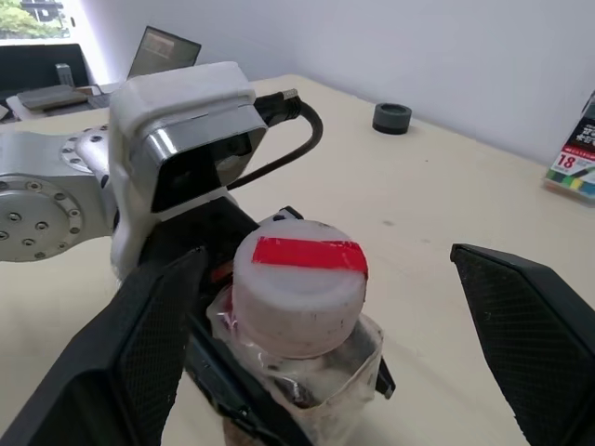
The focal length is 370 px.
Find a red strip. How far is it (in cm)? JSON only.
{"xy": [327, 255], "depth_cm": 10.6}
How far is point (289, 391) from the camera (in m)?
0.107
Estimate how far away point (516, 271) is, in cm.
7.6
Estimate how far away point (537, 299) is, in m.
0.069
